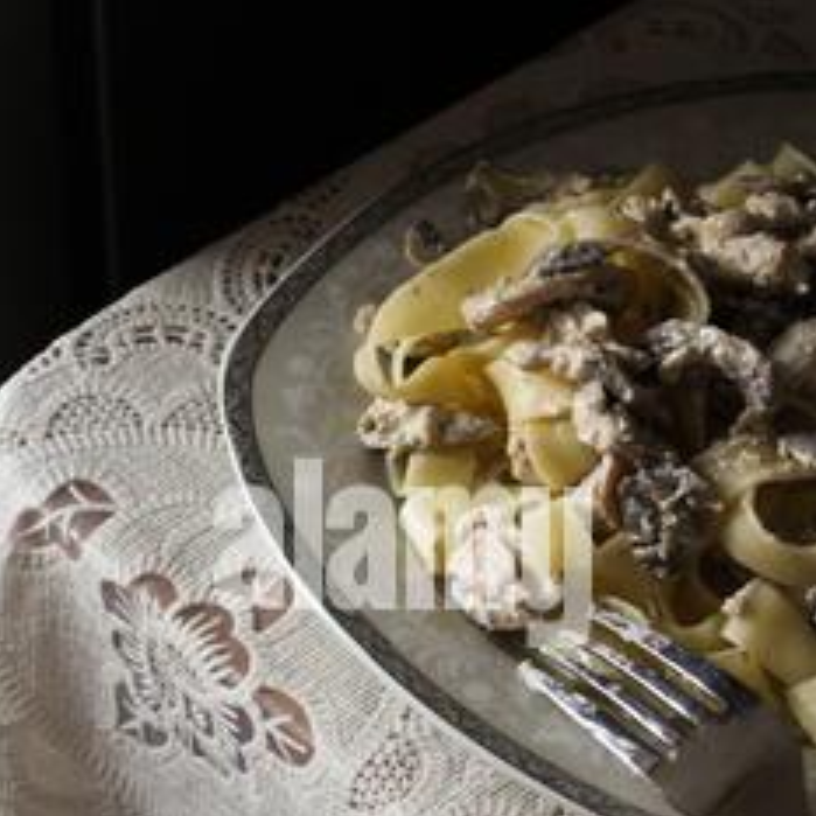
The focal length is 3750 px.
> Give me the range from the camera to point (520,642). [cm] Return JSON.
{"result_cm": 79}
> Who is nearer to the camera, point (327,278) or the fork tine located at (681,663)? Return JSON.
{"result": "fork tine located at (681,663)"}
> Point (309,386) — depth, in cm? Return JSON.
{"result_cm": 85}
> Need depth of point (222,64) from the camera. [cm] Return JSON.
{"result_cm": 96}
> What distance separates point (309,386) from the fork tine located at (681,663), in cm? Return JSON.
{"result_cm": 14}
